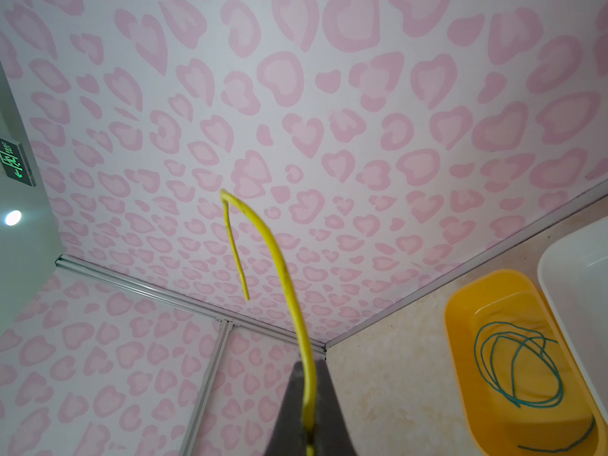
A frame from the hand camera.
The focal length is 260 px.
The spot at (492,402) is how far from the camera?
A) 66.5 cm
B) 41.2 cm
B
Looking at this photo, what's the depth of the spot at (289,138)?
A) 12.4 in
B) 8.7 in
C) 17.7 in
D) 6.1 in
C
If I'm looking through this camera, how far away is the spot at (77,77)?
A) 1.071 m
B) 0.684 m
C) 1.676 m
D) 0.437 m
D
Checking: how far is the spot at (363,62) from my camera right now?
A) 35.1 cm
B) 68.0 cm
A
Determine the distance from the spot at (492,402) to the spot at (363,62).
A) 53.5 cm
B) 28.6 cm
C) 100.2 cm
A
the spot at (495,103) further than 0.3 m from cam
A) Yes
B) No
A
